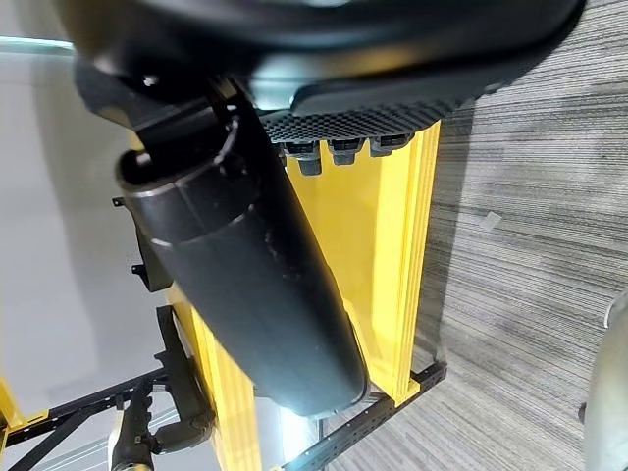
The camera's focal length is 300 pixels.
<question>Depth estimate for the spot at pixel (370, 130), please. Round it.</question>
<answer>0.08 m</answer>
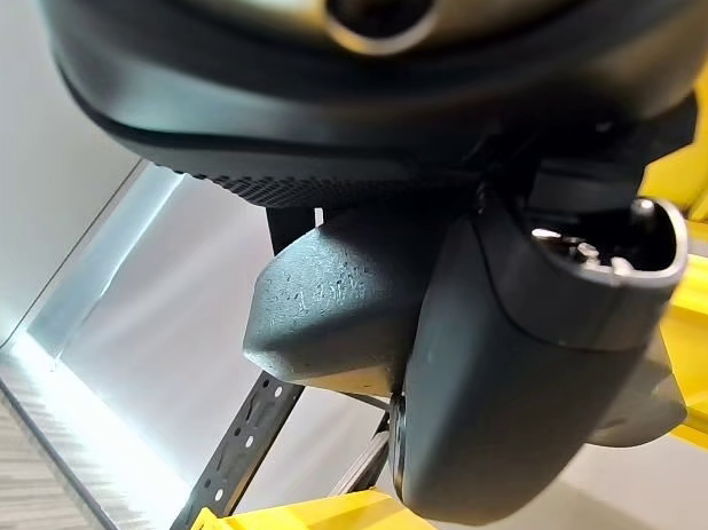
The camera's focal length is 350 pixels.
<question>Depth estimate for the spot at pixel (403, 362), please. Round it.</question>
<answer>0.09 m</answer>
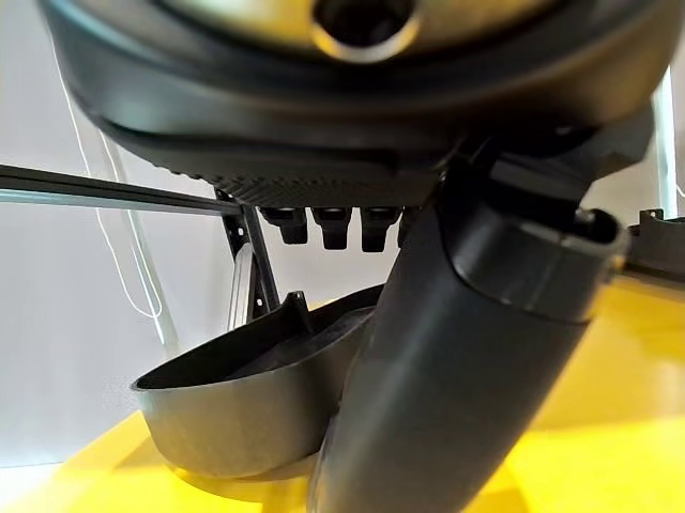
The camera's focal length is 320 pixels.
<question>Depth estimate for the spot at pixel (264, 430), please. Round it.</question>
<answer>0.14 m</answer>
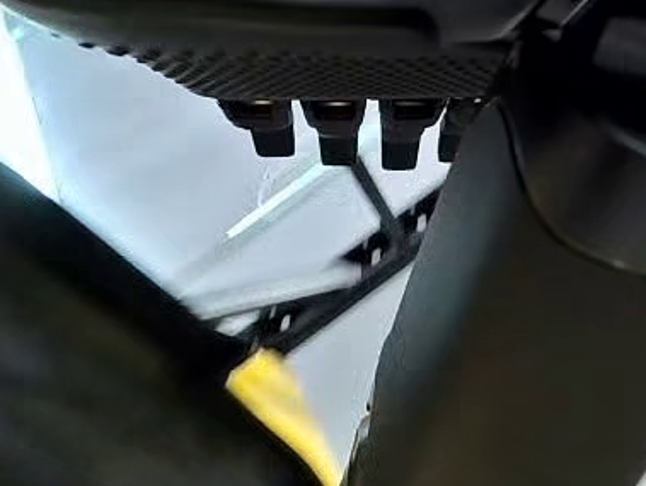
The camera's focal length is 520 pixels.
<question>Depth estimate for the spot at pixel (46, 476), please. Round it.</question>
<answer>0.17 m</answer>
